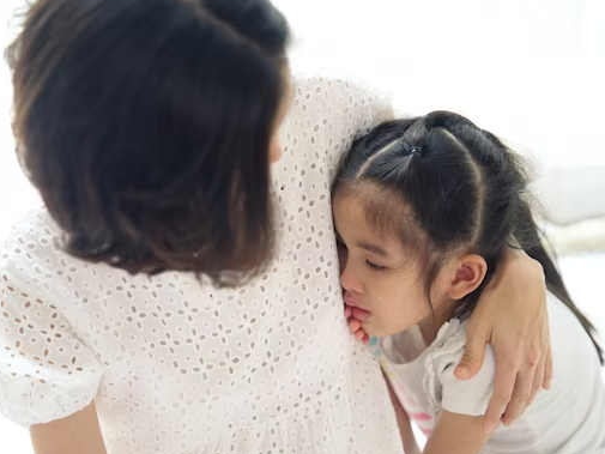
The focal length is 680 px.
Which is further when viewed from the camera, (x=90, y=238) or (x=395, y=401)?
(x=395, y=401)

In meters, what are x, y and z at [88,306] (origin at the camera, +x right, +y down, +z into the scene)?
(-0.17, 0.06, 0.54)

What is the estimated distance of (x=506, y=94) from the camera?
1394 mm

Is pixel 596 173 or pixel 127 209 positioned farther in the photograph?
pixel 596 173

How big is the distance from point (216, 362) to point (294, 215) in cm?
15

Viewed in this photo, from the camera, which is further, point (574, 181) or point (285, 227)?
point (574, 181)

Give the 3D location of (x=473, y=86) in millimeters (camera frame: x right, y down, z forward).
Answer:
(340, -278, 1360)

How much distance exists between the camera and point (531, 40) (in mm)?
1341

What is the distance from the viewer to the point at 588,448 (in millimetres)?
856

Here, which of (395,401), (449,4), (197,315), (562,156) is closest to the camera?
(197,315)

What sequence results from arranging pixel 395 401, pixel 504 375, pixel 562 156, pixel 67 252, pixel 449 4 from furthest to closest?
1. pixel 562 156
2. pixel 449 4
3. pixel 395 401
4. pixel 504 375
5. pixel 67 252

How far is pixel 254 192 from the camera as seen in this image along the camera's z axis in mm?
440

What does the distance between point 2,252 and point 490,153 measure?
45 cm

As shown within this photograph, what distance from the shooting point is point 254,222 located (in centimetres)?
46

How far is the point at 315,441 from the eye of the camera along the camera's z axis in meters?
0.68

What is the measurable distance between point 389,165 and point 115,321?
0.93 feet

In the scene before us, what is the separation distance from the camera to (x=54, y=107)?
1.25 feet

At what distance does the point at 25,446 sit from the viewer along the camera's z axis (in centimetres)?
104

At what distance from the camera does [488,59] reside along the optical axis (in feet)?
4.39

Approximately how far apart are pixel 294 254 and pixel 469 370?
0.73ft

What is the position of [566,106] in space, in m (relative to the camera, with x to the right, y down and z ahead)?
(0.55, -0.25, 1.43)

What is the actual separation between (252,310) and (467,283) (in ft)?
0.78

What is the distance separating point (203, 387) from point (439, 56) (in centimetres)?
90
